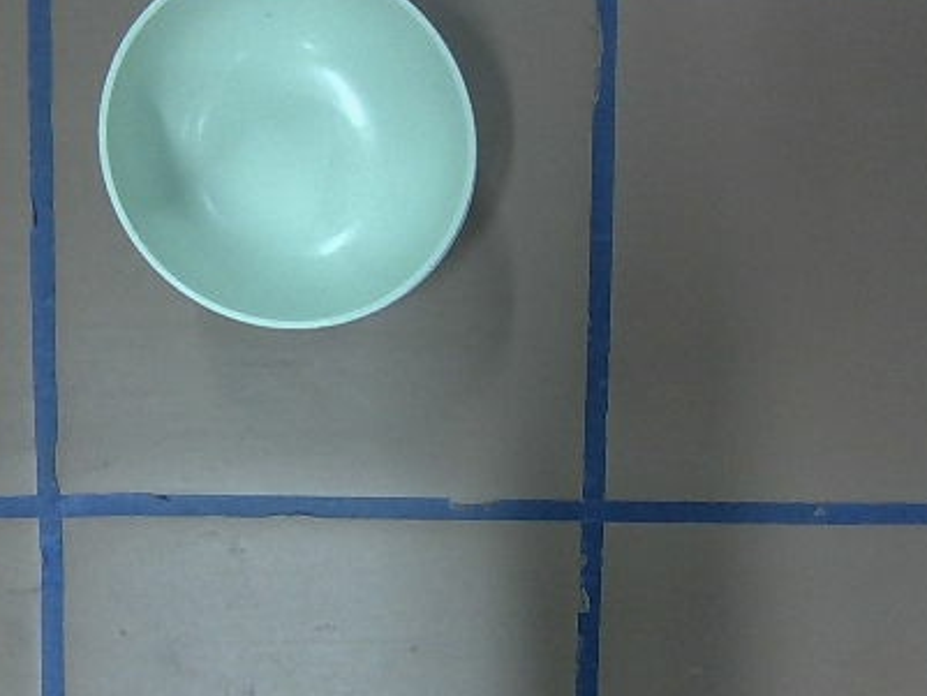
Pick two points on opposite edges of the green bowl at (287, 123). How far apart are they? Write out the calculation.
Real span ~ 14.0 cm
Edge pixels: (100, 139), (475, 139)
Span in the image = 475 - 100 = 375 px
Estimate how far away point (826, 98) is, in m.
0.468
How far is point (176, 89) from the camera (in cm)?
42.6
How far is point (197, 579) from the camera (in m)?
0.481
